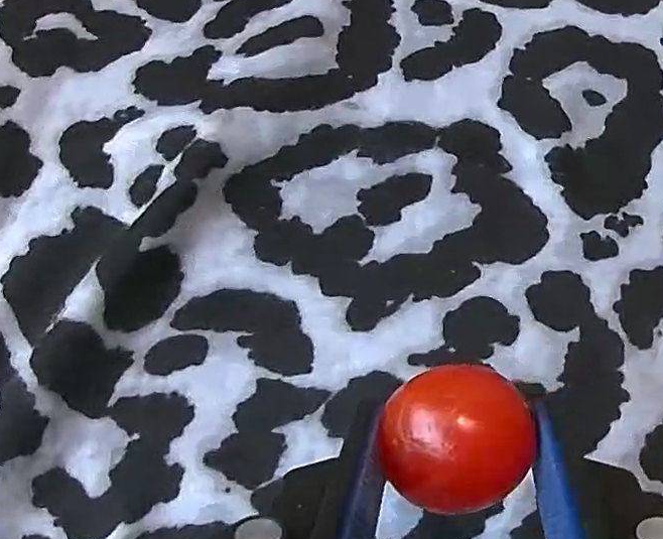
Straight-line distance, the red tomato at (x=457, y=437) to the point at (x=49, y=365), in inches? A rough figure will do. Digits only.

5

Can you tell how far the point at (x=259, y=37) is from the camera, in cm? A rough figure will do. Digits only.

22

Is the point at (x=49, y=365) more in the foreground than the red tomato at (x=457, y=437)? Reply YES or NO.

NO

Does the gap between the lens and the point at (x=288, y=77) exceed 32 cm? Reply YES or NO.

NO

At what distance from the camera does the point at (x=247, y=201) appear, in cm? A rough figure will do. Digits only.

20

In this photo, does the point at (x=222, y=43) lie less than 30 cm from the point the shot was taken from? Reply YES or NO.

YES

